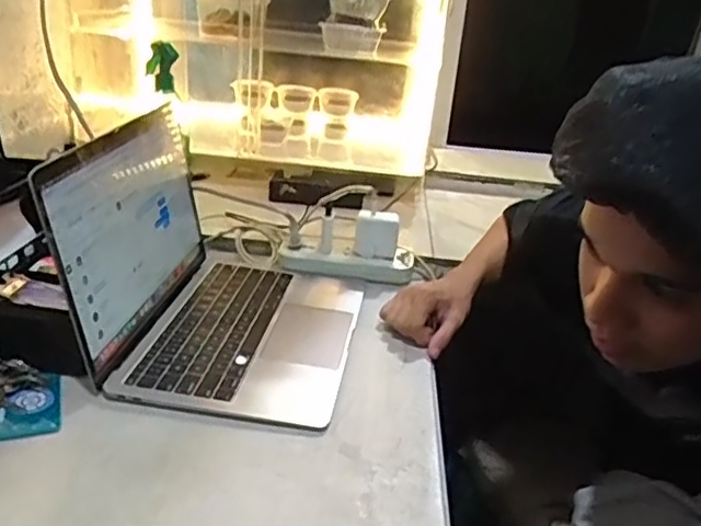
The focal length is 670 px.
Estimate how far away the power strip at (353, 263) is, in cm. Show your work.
Edge pixels: (276, 260), (414, 266)
Real size ≈ 18.1 cm
Apparent size = √((414 - 276)² + (266 - 260)²) = 138 px
Distance from the camera = focal length × real size / apparent size = 670 × 18.1 / 138 = 87.9 cm
